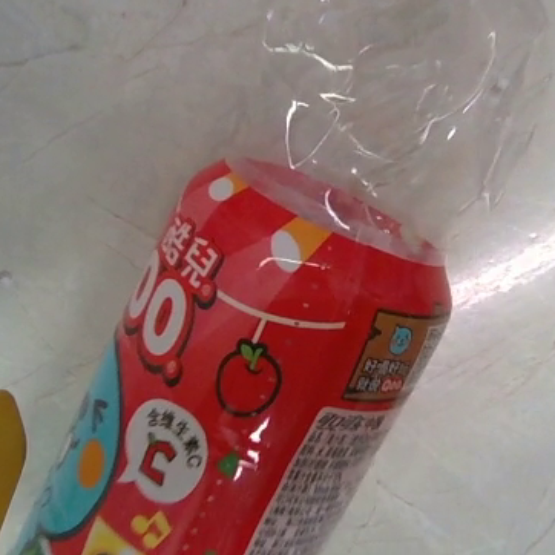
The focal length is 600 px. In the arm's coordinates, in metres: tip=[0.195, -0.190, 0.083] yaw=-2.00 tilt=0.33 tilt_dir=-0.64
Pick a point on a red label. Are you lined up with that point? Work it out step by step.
Red label: pixel (275, 339)
Where the gripper would land: (322, 409)
Error right in the image ≈ -0.006 m
Error up in the image ≈ 0.011 m
Image right, in the arm's axes = (cos(yaw), sin(yaw)) = (cos(-2.00), sin(-2.00)) = (-0.416, -0.909)
Image up, in the arm's axes = (-sin(yaw), cos(yaw)) = (0.909, -0.416)
Move = error right · image right + error up · image up = -0.006 · (-0.416, -0.909) + 0.011 · (0.909, -0.416) = (0.012, 0.001) m
Goal = tip + move = (0.195, -0.190) + (0.012, 0.001) = (0.207, -0.189) m
Distance to move = √(0.012² + 0.001²) = 0.012 m
Lined up (within 0.02 m)? 0.012 < 0.02, so yes
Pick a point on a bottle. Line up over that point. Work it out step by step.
Bottle: pixel (288, 308)
Where the gripper would land: (322, 409)
Error right in the image ≈ -0.004 m
Error up in the image ≈ 0.017 m
Image right, in the arm's axes = (cos(yaw), sin(yaw)) = (cos(-2.00), sin(-2.00)) = (-0.416, -0.909)
Image up, in the arm's axes = (-sin(yaw), cos(yaw)) = (0.909, -0.416)
Move = error right · image right + error up · image up = -0.004 · (-0.416, -0.909) + 0.017 · (0.909, -0.416) = (0.017, -0.003) m
Goal = tip + move = (0.195, -0.190) + (0.017, -0.003) = (0.212, -0.193) m
Distance to move = √(0.017² + (-0.003)²) = 0.017 m
Already lined up (within 0.02 m)? 0.017 < 0.02, so yes
